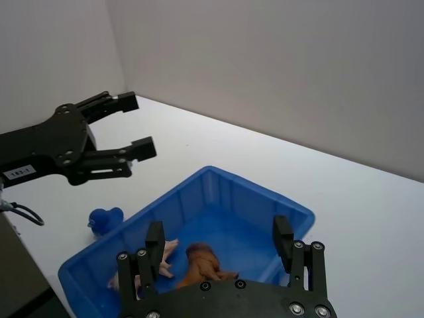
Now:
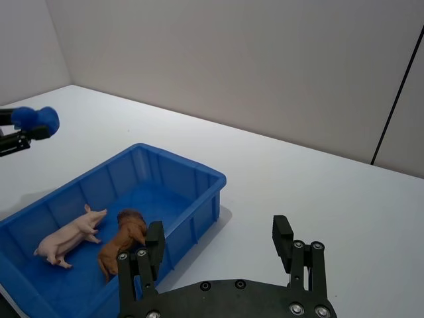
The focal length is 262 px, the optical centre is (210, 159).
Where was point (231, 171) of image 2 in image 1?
[305, 199]
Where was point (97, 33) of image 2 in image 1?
[156, 43]
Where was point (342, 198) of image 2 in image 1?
out of view
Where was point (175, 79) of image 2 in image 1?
[236, 91]
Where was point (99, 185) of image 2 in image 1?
[169, 212]
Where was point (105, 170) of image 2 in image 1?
[176, 196]
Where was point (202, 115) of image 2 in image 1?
[264, 130]
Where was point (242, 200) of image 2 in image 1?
[324, 236]
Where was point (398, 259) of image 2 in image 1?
out of view
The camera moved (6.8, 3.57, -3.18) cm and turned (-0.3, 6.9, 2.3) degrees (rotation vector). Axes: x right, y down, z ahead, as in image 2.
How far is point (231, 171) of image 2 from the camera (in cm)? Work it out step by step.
Match in image 1: (305, 199)
Lens distortion: small
With the camera's turn undone = (305, 199) rotated by (0.3, -6.9, -2.3) degrees = (272, 193)
Shift in x = 272 - 231 = 41 px
Pixels from centre = 272 - 210 = 62 px
Depth = (focal length * move right - pixels from centre * move ahead) / shift = (262 * 6.8 - 62 * (-3.18)) / 41 = (1781.6 - (-197.16)) / 41 = 1978.76 / 41 = 48.3 cm
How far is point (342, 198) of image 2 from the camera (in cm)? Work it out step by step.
Match in image 1: out of view, so can't triangulate
Estimated depth ~ 40.9 cm
